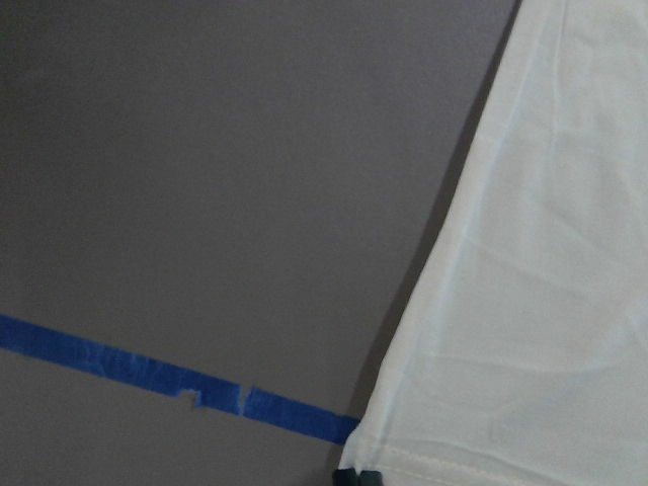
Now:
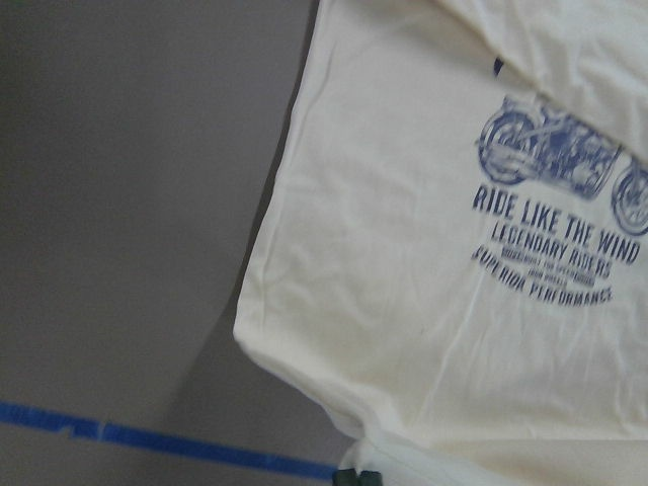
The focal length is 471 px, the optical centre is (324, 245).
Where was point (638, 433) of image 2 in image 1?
out of view
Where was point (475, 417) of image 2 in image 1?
out of view
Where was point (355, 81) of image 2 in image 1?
out of view
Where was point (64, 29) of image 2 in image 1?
out of view
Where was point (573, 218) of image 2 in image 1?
out of view
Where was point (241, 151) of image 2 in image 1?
out of view
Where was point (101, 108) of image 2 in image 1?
out of view
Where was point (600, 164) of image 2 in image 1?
out of view
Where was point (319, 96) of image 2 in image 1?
out of view
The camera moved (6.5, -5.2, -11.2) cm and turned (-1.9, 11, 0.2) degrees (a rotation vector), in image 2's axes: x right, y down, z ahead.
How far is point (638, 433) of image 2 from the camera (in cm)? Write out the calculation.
Match in image 1: out of view, so can't triangulate
Depth: about 37.1 cm
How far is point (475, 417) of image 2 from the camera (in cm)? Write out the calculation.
Match in image 1: out of view, so can't triangulate
Depth: about 33.7 cm
